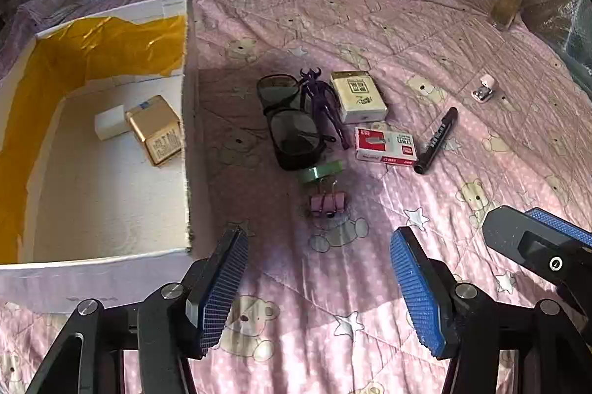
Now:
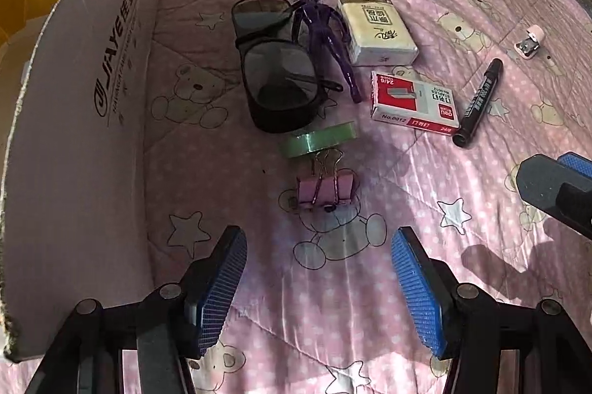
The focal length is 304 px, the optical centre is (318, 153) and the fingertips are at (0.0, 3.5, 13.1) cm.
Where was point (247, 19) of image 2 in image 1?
[267, 92]
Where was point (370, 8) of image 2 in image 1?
[353, 81]
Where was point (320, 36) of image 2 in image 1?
[319, 105]
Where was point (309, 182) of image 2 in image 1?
[317, 198]
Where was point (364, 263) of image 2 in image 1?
[355, 248]
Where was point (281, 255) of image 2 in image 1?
[301, 244]
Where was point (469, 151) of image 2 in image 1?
[427, 176]
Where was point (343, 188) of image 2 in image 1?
[338, 202]
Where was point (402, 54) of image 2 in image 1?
[377, 113]
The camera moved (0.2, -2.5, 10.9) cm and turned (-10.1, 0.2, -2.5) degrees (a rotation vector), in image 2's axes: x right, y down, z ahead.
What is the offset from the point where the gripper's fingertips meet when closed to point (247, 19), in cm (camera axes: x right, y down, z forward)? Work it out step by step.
Same point in image 1: (267, 92)
Lens distortion: too large to triangulate
Estimated depth ≈ 22.2 cm
Right of the camera ≈ -5.7 cm
Down from the camera ≈ -10.8 cm
From the fingertips = (right, down, depth) − fingertips = (-5.7, -10.8, 22.2) − (0.0, 3.5, 13.1) = (-5.7, -14.3, 9.1) cm
Would closing now pinch that exact spot? no
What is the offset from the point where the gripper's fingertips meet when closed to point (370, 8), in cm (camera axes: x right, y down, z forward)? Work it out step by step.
Same point in image 1: (353, 81)
Lens distortion: too large to triangulate
Estimated depth ≈ 24.4 cm
Right of the camera ≈ 4.6 cm
Down from the camera ≈ -12.9 cm
From the fingertips = (right, down, depth) − fingertips = (4.6, -12.9, 24.4) − (0.0, 3.5, 13.1) = (4.6, -16.4, 11.3) cm
Would closing now pinch that exact spot? no
